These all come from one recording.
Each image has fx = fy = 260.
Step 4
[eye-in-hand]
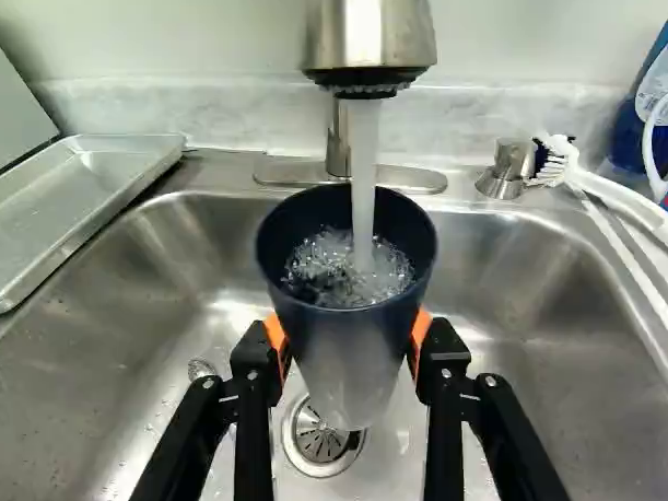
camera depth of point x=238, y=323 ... 444 millimeters
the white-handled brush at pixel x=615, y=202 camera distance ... 274 millimeters
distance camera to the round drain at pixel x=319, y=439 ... 333 millimeters
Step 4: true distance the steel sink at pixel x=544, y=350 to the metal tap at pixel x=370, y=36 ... 378 millimeters
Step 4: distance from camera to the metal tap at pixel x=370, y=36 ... 86 millimeters
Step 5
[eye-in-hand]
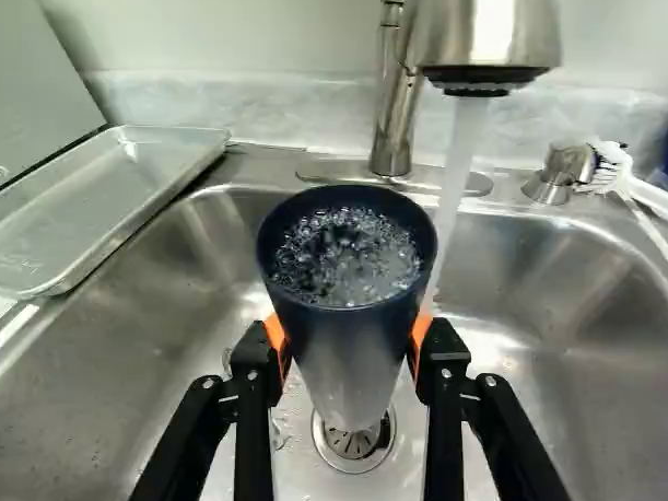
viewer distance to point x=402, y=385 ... 370 millimeters
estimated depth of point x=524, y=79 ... 91 millimeters
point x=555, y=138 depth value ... 338 millimeters
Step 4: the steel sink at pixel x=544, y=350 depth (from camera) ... 300 millimeters
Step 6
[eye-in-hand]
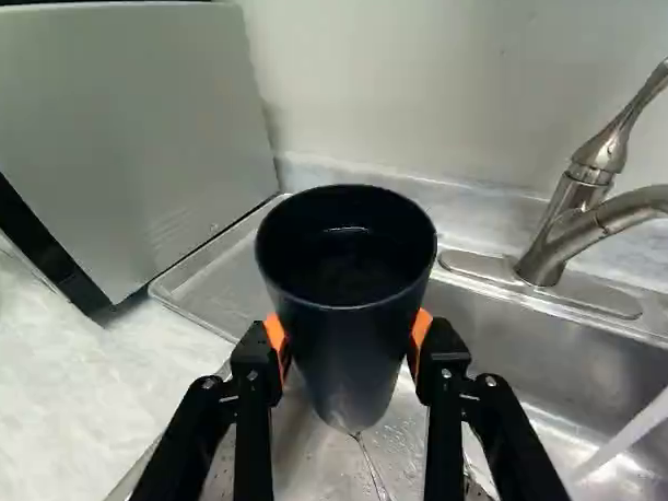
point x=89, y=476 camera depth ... 220 millimeters
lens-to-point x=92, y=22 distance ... 256 millimeters
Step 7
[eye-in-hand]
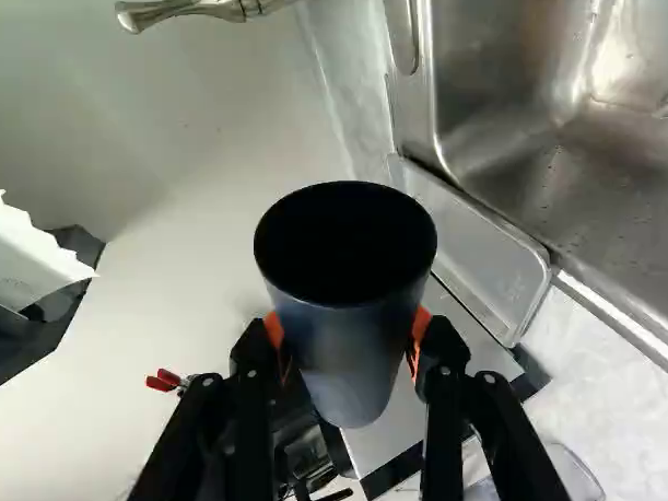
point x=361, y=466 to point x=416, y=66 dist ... 539 millimeters
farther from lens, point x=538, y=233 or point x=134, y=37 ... point x=134, y=37
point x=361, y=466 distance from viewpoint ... 353 millimeters
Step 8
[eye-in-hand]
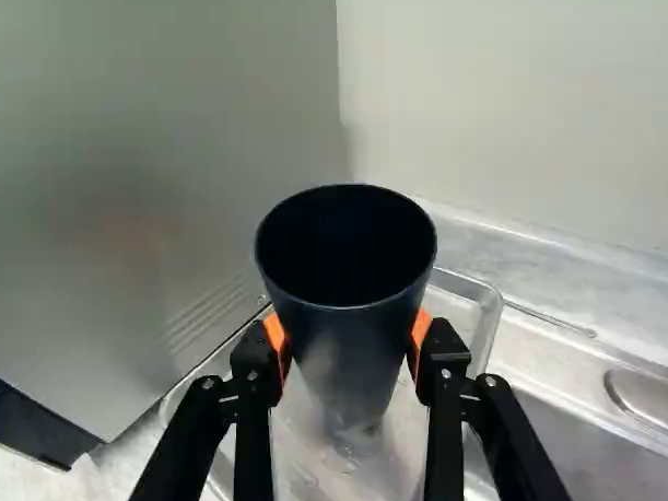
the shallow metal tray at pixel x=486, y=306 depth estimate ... 313 millimeters
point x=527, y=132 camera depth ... 272 millimeters
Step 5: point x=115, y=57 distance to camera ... 444 millimeters
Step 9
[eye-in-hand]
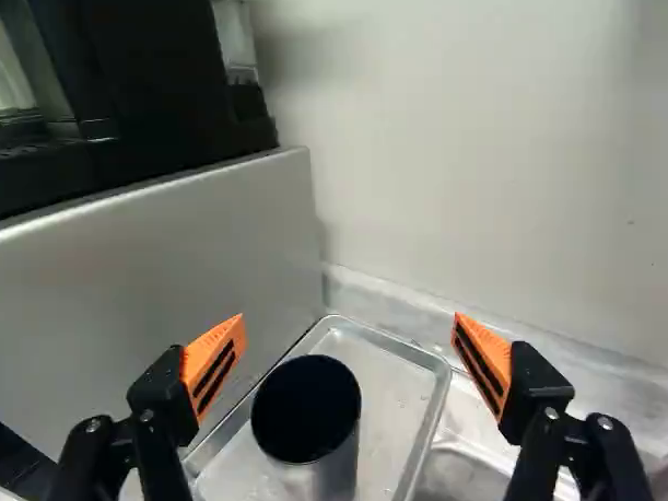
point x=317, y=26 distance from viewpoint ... 347 millimeters
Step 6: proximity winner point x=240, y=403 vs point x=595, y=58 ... point x=240, y=403
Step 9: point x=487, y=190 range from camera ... 313 millimeters
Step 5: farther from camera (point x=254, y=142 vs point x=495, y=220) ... point x=254, y=142
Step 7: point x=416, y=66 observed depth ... 330 millimeters
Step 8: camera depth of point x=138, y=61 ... 154 millimeters
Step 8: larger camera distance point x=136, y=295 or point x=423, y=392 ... point x=136, y=295
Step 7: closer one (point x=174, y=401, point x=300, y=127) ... point x=300, y=127
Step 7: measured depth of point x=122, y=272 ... 487 millimeters
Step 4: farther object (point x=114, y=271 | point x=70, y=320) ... point x=114, y=271
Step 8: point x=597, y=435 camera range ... 213 millimeters
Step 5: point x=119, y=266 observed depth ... 282 millimeters
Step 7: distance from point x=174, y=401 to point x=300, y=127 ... 830 millimeters
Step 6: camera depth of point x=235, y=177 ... 460 millimeters
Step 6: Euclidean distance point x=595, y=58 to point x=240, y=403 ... 484 millimeters
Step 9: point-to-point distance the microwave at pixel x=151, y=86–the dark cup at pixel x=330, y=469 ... 335 millimeters
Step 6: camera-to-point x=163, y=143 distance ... 345 millimeters
